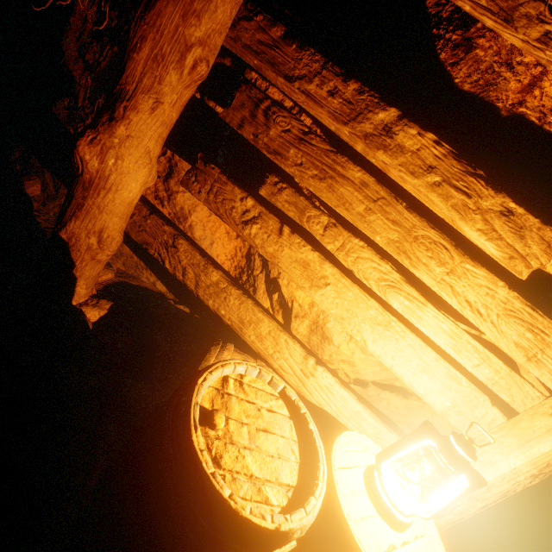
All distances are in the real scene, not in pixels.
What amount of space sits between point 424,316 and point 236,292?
1.11 m

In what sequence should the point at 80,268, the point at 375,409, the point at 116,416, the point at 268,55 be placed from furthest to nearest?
the point at 375,409 → the point at 80,268 → the point at 116,416 → the point at 268,55

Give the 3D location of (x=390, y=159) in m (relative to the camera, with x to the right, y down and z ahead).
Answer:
(0.58, -0.60, 1.41)

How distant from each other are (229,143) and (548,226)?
198 cm

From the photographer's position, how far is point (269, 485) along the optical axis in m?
0.88

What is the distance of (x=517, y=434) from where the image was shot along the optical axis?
1.29 metres

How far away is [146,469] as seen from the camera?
2.83 ft

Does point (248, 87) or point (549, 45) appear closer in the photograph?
point (549, 45)

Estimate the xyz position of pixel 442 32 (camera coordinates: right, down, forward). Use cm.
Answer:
(85, -124, 140)

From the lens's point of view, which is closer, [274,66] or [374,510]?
[374,510]

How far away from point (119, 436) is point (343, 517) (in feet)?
4.55

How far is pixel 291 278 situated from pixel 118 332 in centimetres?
149

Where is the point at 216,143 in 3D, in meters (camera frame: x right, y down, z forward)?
(-0.45, -1.02, 2.12)

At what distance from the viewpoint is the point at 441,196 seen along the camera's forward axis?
137 cm

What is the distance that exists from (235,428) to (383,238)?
1.16 m

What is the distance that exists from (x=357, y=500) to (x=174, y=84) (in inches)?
83.0

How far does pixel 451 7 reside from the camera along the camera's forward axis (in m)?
1.38

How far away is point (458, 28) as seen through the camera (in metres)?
1.36

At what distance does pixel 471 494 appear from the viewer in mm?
1300

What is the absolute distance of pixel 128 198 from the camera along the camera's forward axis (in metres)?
1.73

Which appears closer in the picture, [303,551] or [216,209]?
[303,551]

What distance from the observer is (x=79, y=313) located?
188 cm

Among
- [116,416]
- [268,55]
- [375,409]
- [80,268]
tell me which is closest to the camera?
[268,55]
